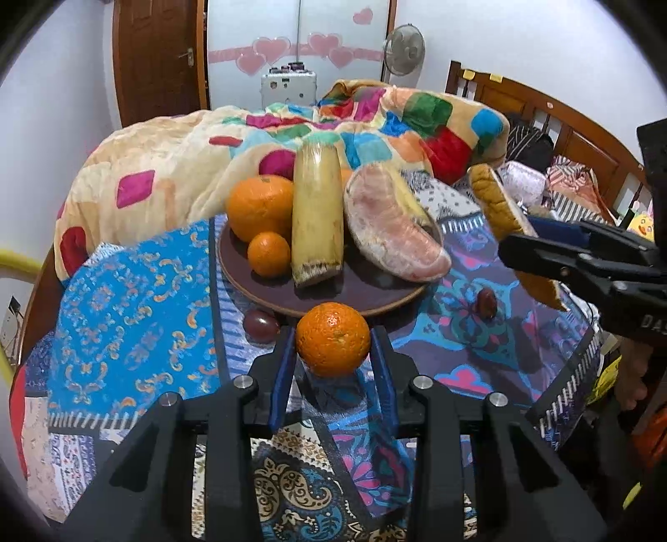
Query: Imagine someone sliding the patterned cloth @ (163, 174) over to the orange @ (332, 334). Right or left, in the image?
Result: right
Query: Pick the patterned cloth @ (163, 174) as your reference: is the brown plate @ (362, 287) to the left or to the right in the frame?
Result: right
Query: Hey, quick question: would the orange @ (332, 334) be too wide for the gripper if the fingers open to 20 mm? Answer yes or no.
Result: yes
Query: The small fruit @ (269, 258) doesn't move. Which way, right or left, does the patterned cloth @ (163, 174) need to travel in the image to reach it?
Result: right
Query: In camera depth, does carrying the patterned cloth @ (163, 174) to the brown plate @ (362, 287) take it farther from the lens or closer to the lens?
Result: closer
